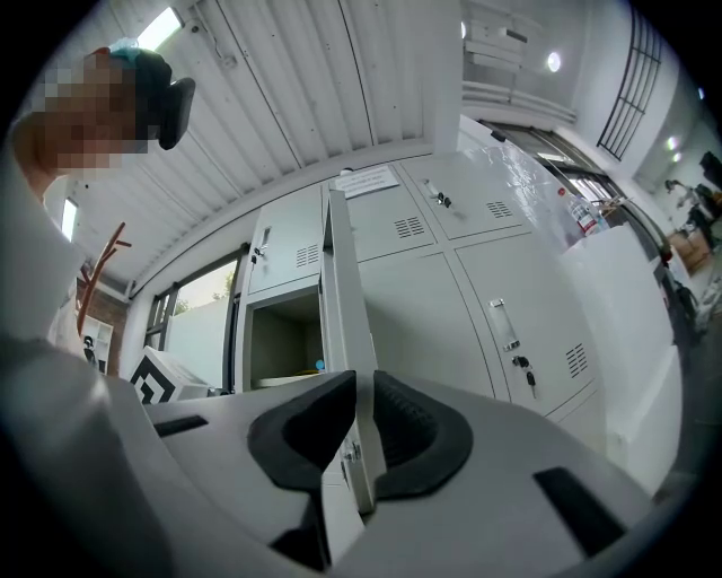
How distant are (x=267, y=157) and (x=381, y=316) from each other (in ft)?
5.88

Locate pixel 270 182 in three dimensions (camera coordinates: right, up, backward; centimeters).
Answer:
(-93.9, 105.8, -143.9)

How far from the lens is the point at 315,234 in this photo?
0.49 meters

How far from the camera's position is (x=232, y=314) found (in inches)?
51.73

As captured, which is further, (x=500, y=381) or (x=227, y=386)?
(x=227, y=386)

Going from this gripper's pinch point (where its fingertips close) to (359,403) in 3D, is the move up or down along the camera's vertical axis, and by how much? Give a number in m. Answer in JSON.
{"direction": "down", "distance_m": 0.027}

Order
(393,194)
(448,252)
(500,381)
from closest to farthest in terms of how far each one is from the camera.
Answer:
(500,381), (448,252), (393,194)

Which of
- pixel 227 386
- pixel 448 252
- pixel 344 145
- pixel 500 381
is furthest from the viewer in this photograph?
pixel 344 145

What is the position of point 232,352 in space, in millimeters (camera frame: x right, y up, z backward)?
(-1096, -554, -1179)

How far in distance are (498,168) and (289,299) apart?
90.3cm

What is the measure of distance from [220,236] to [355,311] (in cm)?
219.3

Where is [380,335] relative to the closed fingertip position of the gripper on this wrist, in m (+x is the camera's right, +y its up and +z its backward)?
(0.042, -0.043, -0.222)

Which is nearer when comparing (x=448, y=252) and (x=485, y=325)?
(x=485, y=325)

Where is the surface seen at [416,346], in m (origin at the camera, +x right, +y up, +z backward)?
(0.101, -0.112, -0.305)

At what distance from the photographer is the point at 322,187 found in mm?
599

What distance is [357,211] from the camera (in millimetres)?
495

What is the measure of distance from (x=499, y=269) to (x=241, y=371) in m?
0.67

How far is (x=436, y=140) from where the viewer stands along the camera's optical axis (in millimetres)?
1137

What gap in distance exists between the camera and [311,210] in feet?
1.79

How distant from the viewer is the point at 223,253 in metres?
1.74

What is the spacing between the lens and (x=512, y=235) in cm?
35.4

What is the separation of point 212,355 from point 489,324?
203.2 cm

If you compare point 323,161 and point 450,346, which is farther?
point 323,161

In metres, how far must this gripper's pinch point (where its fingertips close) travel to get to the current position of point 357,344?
0.02

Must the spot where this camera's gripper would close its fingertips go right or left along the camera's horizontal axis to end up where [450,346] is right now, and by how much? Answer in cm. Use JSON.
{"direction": "right", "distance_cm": 17.1}

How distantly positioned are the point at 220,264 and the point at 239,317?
77.81 inches

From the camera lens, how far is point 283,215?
0.58m
